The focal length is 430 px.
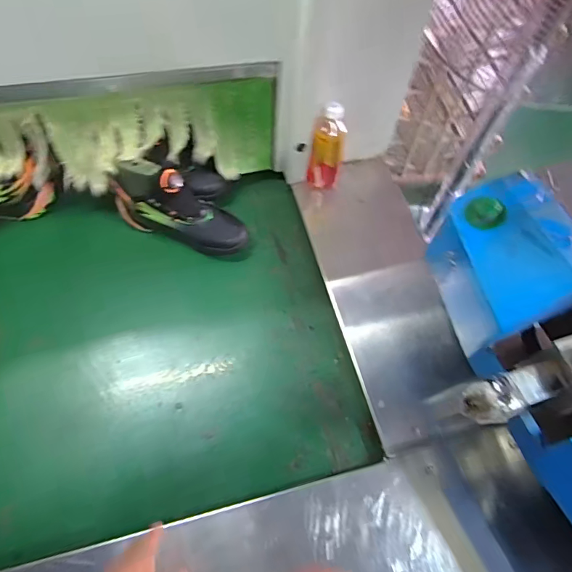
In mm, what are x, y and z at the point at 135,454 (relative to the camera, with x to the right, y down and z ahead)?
(-239, 267, 687)

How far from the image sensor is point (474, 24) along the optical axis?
52.26 inches

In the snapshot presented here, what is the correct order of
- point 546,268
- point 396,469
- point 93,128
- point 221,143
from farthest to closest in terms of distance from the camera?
point 221,143
point 93,128
point 396,469
point 546,268

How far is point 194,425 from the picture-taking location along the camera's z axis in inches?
27.61

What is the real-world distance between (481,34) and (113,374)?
55.81 inches

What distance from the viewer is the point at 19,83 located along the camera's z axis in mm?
707

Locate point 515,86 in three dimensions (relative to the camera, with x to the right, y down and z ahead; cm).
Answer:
(60.4, -52.6, 113.8)

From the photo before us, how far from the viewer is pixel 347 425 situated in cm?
70.7

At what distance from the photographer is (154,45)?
786mm

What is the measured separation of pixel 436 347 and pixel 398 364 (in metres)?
0.08

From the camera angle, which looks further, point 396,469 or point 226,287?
point 226,287

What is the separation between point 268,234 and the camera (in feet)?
2.92

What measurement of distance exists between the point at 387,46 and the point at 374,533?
2.552ft

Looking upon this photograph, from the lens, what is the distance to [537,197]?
0.63 metres

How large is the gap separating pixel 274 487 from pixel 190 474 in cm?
13.4

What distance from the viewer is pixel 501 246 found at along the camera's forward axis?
2.010ft

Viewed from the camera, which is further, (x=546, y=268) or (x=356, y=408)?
(x=356, y=408)

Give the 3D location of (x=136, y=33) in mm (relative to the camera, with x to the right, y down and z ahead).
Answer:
(-265, -450, 770)

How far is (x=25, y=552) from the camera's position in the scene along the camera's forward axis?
60.6 cm

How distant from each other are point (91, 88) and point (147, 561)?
0.70 meters

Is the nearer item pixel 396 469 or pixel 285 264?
pixel 396 469

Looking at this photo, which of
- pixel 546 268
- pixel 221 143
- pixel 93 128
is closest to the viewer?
pixel 546 268

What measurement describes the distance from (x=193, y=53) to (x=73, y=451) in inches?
28.39
